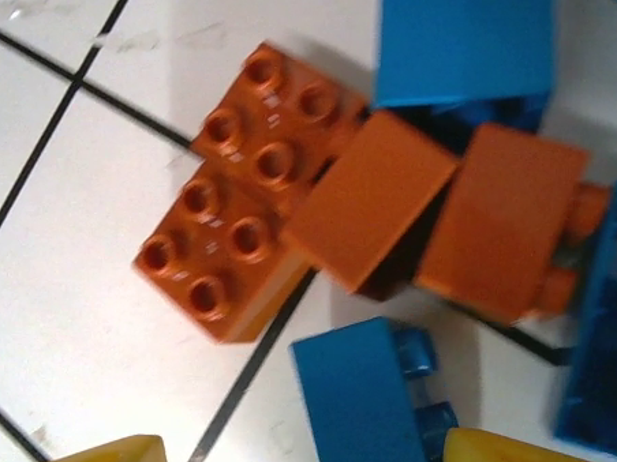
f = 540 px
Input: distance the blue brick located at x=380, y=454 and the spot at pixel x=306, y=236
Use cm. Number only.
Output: 4.2
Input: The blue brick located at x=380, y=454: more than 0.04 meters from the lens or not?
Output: Yes
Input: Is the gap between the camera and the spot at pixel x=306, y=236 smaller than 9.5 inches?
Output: Yes
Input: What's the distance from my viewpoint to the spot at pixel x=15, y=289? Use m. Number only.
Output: 0.164
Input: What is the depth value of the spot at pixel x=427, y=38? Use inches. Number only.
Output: 4.1
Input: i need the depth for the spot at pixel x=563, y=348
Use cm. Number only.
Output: 11.6
